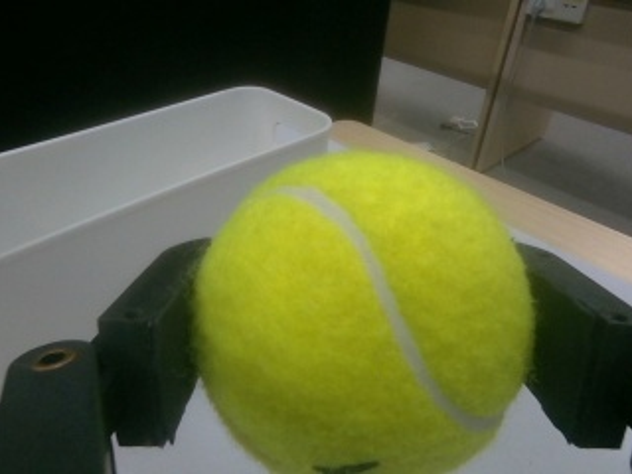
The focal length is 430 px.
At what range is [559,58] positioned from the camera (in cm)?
137.3

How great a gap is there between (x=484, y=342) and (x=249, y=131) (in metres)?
0.30

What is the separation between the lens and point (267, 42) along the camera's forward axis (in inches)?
46.10

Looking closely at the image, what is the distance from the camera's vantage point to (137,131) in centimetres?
28.0

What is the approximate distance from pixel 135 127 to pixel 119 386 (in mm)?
246

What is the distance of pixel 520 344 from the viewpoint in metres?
0.08

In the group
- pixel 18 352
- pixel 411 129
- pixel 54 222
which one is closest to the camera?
pixel 18 352

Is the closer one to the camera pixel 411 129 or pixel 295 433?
pixel 295 433

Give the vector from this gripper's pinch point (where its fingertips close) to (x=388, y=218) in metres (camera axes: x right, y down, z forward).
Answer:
(0.003, -0.009, -0.043)

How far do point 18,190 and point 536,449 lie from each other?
1.024 ft

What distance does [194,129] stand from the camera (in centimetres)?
30.9

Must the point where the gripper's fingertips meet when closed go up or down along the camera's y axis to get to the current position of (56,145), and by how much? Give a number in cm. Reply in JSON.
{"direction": "up", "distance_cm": 6.0}

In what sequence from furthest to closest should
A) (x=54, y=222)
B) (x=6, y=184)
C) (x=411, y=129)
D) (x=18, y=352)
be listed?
(x=411, y=129), (x=54, y=222), (x=6, y=184), (x=18, y=352)

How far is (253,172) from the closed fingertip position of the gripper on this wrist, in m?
0.15

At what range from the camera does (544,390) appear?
81 millimetres

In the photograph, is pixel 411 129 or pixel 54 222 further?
pixel 411 129

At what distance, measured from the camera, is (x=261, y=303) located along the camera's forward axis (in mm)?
68

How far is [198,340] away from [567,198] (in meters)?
1.83

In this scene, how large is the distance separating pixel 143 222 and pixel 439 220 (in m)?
0.17

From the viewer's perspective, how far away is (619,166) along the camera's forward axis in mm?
1798

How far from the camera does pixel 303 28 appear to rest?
1.19m

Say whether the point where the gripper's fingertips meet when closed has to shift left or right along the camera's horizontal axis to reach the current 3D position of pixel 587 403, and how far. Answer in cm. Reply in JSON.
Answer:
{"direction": "right", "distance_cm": 3.7}

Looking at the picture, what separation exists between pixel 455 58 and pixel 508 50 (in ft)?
0.68

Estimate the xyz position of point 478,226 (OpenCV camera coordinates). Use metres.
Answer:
(0.028, -0.002, 0.075)

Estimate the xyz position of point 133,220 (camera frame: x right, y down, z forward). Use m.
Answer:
(-0.088, -0.008, 0.205)

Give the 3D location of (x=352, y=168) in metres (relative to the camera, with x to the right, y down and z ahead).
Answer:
(0.006, -0.012, 0.077)
